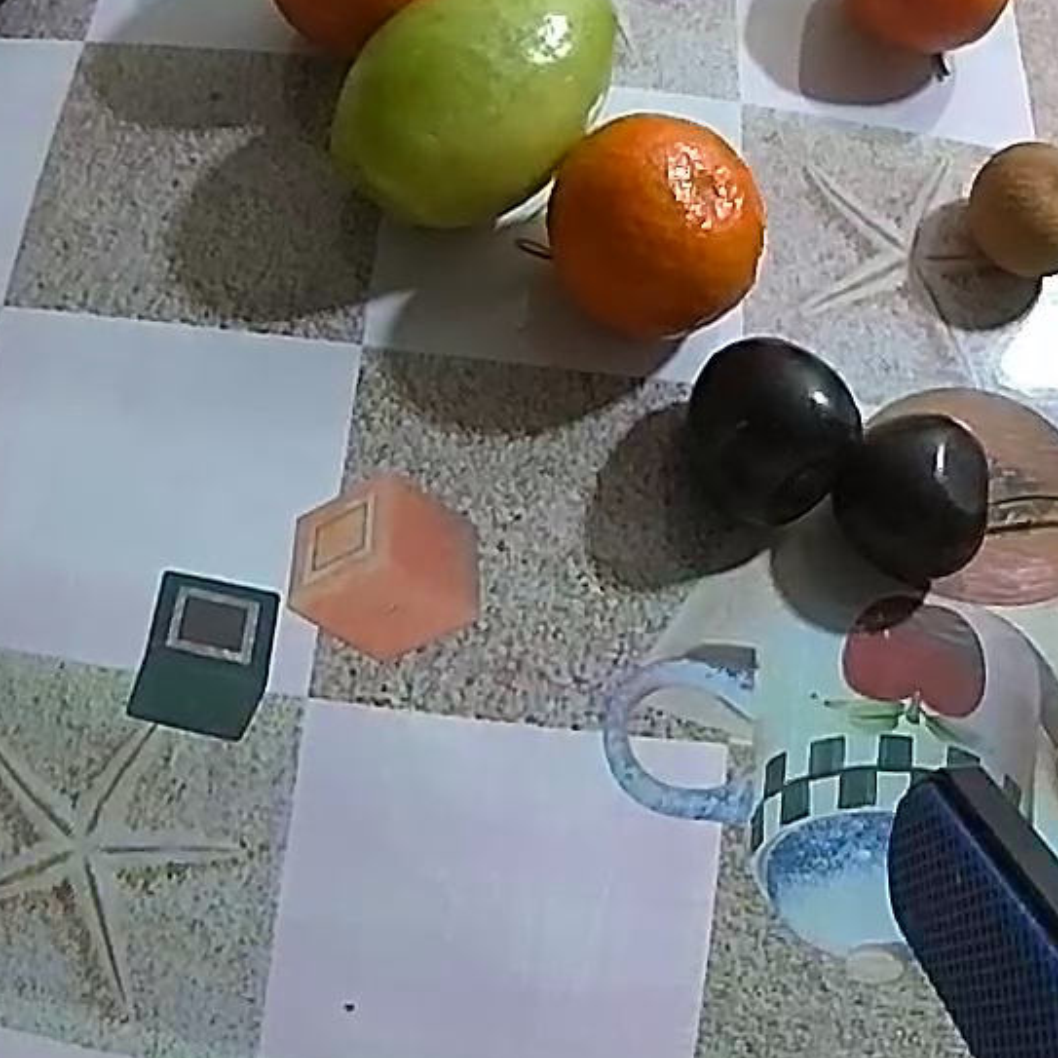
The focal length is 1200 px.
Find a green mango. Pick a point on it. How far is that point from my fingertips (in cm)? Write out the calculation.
Where the fingertips would meet: pixel (381, 727), depth ≈ 13.1 cm
Green mango: pixel (464, 102), depth ≈ 18.5 cm
Forward = object depth - fingertip depth = 18.5 - 13.1 = 5.4 cm
Right of the fingertips ≈ 1.3 cm
Down from the fingertips ≈ -8.4 cm
Straight-line distance = √(forward² + right² + down²) = √(5.4² + 1.3² + (-8.4)²) = 10.1 cm
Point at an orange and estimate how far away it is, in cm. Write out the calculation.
Location: (659, 209)
Opposite edges: (656, 113), (656, 336)
Apparent span = 336 - 113 = 223 px
Actual span ≈ 3.6 cm
Distance = focal length · actual span / apparent span = 1200 · 3.6 / 223 = 19.4 cm
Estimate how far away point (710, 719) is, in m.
0.181
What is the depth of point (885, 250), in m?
0.212
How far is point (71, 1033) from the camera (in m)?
0.165
